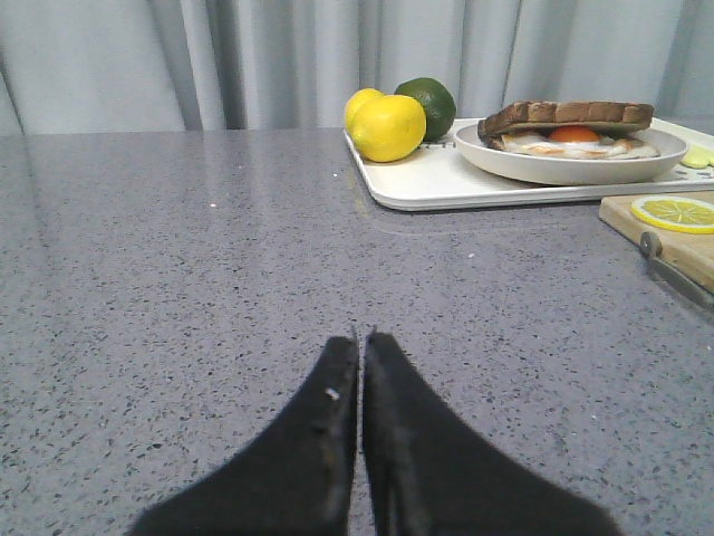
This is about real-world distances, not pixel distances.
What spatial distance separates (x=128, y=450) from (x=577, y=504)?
7.28 inches

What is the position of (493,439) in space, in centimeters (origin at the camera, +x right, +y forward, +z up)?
(5.1, 20.6, -7.4)

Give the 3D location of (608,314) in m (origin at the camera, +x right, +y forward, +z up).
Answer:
(0.129, 0.284, -0.037)

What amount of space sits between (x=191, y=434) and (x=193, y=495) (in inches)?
6.30

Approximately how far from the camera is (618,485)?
187mm

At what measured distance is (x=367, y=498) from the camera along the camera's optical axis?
0.20 meters

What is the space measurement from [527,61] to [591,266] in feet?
1.49

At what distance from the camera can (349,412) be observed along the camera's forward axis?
0.10m

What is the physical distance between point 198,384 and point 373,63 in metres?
0.56

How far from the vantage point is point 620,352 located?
25.4 cm

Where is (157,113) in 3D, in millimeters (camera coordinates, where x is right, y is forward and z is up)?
(-246, 676, 159)

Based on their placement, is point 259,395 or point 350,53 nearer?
point 259,395

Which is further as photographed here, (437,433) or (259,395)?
(259,395)

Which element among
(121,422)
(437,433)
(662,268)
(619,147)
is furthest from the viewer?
(619,147)

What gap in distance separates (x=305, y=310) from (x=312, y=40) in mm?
484

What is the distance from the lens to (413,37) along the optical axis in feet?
2.24

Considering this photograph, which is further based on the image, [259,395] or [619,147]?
[619,147]

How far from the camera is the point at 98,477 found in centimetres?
19.2

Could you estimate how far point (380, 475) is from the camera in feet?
0.29

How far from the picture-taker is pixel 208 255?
35.6 cm

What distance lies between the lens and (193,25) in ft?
2.11

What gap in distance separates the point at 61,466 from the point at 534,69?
0.69m

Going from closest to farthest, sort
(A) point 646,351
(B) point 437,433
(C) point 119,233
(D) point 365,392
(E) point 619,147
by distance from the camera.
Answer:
1. (B) point 437,433
2. (D) point 365,392
3. (A) point 646,351
4. (C) point 119,233
5. (E) point 619,147
